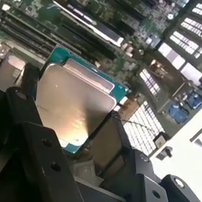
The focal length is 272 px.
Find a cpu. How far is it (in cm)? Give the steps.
Pixel: (75, 107)
Edge pixels: (41, 73), (100, 123)
Apparent size = √((100 - 41)² + (123 - 73)²) = 77 px
Actual size ≈ 4.3 cm
Distance = focal length · actual size / apparent size = 272 · 4.3 / 77 = 15.2 cm
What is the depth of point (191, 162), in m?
0.515
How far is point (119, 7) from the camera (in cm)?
34.9
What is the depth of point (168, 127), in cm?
29.9
